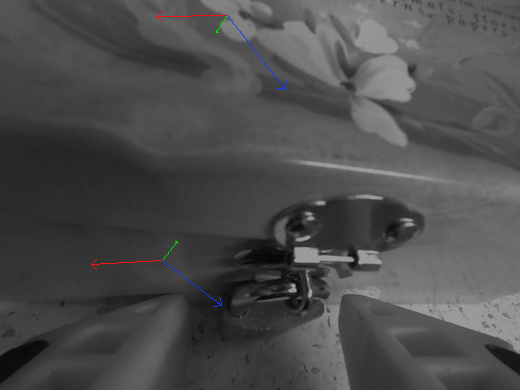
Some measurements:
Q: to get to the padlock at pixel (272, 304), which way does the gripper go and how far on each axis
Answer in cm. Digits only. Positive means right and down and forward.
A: (0.2, -0.4, -0.1)
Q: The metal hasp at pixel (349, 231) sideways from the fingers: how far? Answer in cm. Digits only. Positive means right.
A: 1.7
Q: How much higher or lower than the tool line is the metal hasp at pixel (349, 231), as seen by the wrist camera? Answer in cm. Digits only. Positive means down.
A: -3.7
